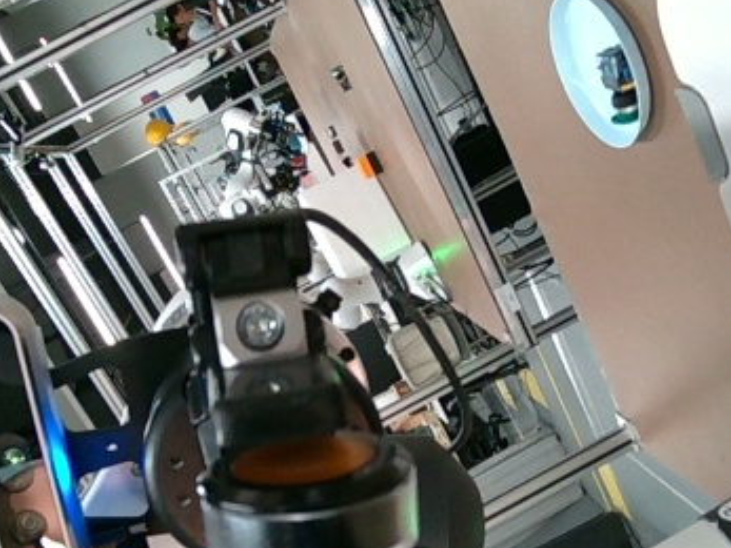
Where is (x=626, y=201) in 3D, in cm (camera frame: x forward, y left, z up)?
(107.4, -34.3, 9.4)

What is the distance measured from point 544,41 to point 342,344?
34.88 inches

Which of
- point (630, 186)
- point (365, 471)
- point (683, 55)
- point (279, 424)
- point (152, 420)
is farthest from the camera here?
point (630, 186)

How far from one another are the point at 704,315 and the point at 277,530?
98.7cm

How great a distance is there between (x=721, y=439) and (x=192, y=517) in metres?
1.05

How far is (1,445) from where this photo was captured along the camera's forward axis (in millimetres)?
272

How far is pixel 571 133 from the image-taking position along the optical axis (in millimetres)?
1141

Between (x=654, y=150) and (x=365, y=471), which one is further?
(x=654, y=150)

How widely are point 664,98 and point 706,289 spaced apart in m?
0.25

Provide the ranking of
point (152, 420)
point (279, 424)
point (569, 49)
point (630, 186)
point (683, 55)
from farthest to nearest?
point (630, 186), point (569, 49), point (683, 55), point (152, 420), point (279, 424)

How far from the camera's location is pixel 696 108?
51.0 centimetres

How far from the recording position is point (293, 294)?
0.19 meters

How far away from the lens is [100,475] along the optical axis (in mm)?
292

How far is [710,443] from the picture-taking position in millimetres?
1176

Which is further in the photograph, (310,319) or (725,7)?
(725,7)

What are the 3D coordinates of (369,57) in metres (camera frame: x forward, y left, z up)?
(2.250, -0.014, 0.570)

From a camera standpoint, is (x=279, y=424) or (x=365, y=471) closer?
(x=365, y=471)

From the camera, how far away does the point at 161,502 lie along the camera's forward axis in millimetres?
265

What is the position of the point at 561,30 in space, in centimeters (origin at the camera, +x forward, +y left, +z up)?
(97.1, -22.8, 28.0)

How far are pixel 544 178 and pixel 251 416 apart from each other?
1.24 metres

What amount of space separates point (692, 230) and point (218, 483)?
900mm

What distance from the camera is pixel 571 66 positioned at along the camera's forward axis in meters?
0.99

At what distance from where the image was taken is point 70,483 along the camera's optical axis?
27.8 centimetres
